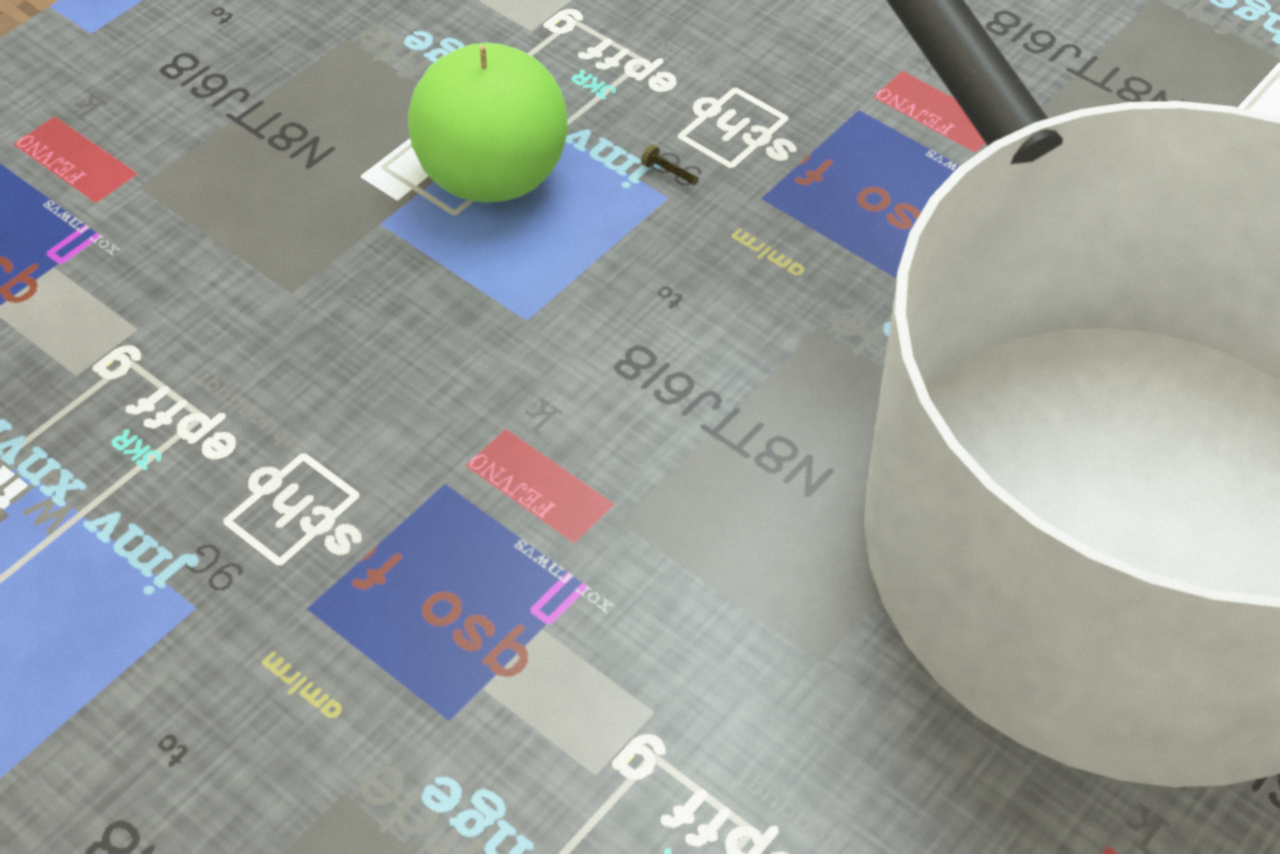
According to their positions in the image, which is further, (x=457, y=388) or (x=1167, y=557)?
(x=457, y=388)

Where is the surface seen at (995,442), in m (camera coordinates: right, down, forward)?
(0.130, 0.006, 0.671)

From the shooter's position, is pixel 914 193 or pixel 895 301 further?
pixel 914 193

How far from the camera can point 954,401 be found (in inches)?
26.88

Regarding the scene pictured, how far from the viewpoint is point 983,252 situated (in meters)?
0.647

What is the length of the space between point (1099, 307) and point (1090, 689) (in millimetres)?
190

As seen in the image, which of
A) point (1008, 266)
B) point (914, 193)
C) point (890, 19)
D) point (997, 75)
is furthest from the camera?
point (890, 19)

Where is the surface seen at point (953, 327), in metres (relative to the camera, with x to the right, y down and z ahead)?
(0.114, -0.036, 0.669)

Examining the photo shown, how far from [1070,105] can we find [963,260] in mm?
182

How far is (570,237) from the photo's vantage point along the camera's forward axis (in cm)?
73.6

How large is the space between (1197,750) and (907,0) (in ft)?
0.888

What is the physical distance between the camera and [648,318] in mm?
711

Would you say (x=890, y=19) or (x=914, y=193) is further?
(x=890, y=19)

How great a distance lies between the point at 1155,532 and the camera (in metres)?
0.648

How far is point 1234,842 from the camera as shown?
58.2 centimetres

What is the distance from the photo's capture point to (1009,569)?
0.539 metres

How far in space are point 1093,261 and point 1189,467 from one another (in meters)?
0.083

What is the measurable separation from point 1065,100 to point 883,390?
253 mm

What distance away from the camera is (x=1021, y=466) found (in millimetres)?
665

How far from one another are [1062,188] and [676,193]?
0.173 meters

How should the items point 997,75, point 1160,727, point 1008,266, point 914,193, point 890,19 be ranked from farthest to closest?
point 890,19, point 914,193, point 1008,266, point 997,75, point 1160,727

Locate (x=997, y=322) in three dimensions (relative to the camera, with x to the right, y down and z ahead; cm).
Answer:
(13.4, -3.9, 68.8)

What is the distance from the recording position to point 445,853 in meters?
0.576
